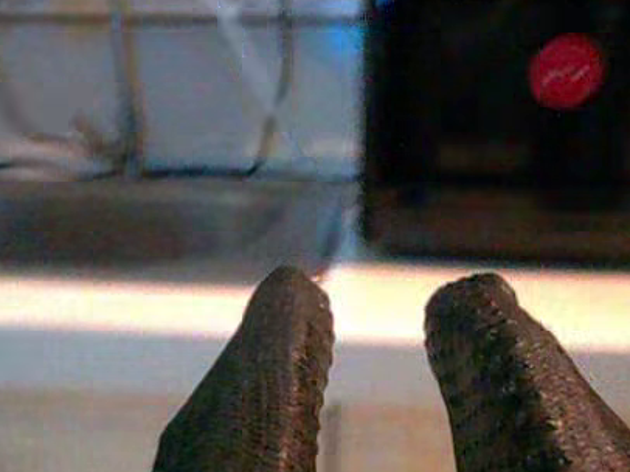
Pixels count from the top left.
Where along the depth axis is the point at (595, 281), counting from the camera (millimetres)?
372mm
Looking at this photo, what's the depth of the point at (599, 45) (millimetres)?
423mm
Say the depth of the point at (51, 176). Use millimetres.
834mm
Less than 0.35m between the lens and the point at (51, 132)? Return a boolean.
False
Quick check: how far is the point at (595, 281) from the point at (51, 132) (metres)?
0.710m
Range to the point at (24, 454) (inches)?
12.9in
